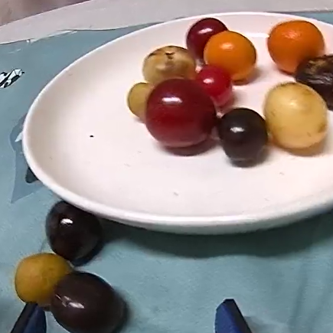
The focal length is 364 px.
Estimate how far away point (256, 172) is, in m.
0.185
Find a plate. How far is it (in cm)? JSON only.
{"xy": [78, 160], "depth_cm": 22.7}
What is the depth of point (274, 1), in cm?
37.8
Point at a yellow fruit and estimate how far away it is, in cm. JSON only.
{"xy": [39, 275], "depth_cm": 16.1}
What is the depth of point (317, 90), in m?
0.200
